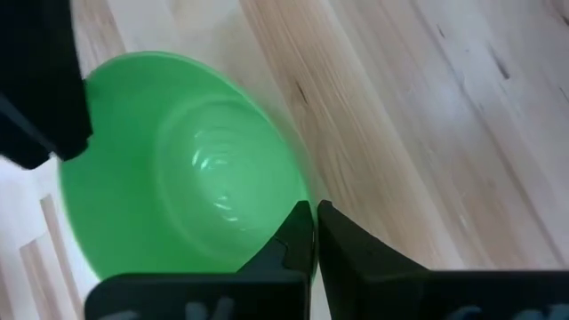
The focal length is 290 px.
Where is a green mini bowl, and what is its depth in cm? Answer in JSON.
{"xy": [184, 187], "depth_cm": 16.2}
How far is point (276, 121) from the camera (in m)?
0.159
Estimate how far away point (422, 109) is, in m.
0.134
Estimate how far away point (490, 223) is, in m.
0.126
